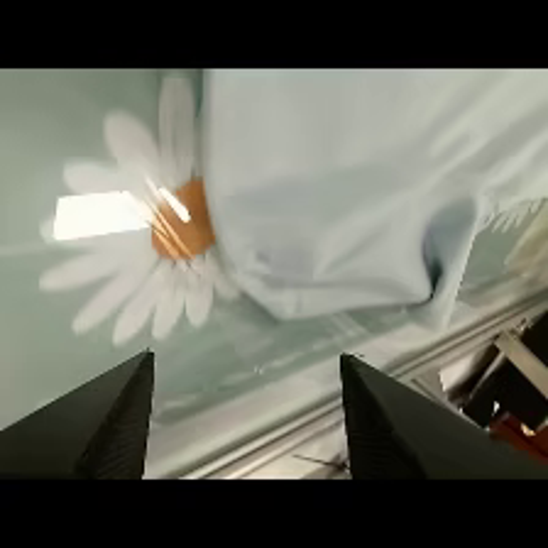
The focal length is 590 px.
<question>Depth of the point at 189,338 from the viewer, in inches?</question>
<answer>Approximately 10.9 in</answer>
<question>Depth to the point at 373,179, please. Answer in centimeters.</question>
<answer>Approximately 29.6 cm</answer>
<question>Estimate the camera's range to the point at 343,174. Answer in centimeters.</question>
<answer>Approximately 27.7 cm</answer>
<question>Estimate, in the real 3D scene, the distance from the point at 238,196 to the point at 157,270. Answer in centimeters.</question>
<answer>Approximately 4.4 cm</answer>
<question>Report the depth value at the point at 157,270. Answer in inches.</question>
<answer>Approximately 9.2 in</answer>
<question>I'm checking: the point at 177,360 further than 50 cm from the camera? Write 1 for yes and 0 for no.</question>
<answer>0</answer>
